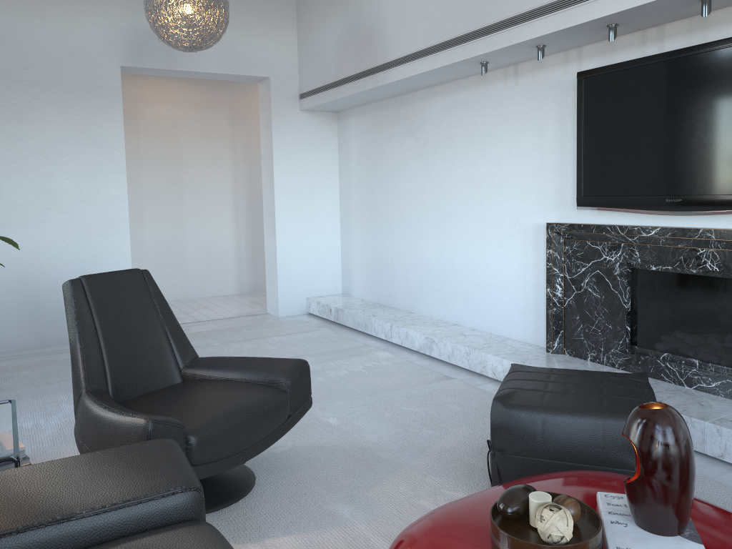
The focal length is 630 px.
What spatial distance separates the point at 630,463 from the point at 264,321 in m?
4.00

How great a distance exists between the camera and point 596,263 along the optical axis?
3440mm

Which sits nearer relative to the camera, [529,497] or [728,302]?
[529,497]

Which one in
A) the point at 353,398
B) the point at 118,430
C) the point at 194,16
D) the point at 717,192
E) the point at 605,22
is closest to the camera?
the point at 118,430

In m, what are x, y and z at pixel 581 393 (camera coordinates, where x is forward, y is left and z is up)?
(2.29, -0.78, -0.52)

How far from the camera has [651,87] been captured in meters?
2.99

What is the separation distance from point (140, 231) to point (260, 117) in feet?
6.30

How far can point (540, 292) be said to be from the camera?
386cm

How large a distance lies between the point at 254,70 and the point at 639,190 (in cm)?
364

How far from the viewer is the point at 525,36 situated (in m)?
3.30

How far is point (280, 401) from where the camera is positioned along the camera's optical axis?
7.85 feet

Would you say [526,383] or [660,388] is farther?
[660,388]

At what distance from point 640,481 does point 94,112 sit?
4.76 metres

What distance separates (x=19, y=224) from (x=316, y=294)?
2.55m

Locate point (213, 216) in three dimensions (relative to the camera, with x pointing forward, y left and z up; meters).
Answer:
(7.10, 1.71, 0.36)

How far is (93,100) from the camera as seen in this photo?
4.95 meters

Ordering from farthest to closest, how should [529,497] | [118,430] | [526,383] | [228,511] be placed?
1. [526,383]
2. [228,511]
3. [118,430]
4. [529,497]

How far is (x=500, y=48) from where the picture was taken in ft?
11.4

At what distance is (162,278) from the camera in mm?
6863

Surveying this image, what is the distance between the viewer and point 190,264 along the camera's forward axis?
7.00 meters

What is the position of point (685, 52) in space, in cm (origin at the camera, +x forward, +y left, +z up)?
(282, -143, 88)

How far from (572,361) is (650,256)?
0.75 meters

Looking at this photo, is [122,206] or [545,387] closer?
[545,387]
